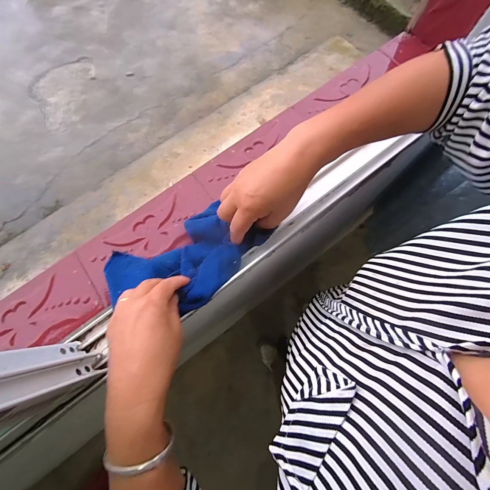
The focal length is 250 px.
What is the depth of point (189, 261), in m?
0.307
